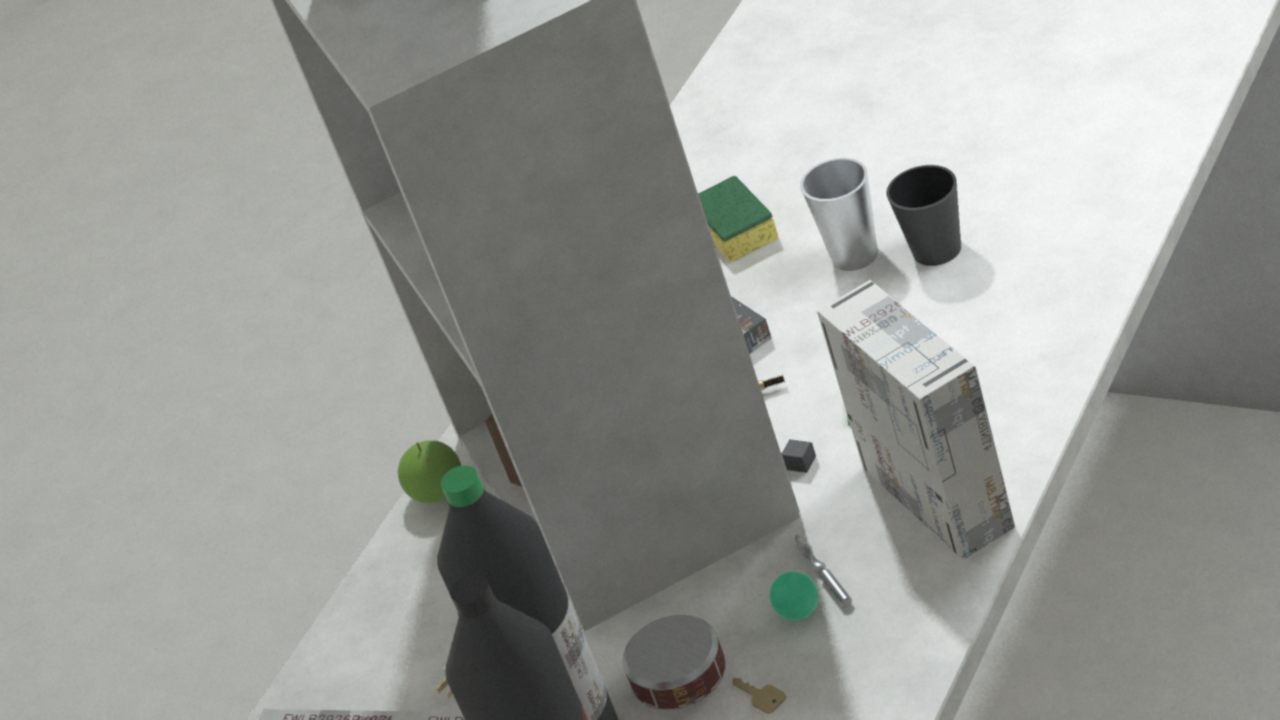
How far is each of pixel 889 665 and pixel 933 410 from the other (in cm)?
22.2

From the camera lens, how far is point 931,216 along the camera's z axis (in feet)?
8.277

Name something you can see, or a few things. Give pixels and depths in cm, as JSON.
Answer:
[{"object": "key", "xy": [762, 695], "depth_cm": 220.2}, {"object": "can", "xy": [674, 662], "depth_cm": 221.4}]

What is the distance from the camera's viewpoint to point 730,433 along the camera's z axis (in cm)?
227.1

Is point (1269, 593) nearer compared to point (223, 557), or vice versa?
point (1269, 593)

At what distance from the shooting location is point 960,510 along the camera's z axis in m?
2.230

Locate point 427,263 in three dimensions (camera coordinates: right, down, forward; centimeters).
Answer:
(-18.7, -8.5, 228.5)

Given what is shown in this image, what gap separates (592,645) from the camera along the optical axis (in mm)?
2305

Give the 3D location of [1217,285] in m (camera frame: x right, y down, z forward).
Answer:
(0.784, -0.101, 3.530)

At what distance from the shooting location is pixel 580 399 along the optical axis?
2183 mm

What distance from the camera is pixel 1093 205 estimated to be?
8.460ft

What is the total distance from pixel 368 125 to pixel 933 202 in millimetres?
596

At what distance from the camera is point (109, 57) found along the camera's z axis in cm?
528.9

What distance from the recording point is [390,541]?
2.482 meters

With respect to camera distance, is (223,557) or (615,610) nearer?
(615,610)

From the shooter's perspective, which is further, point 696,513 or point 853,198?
point 853,198

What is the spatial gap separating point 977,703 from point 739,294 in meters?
0.986

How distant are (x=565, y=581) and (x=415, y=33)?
530 mm
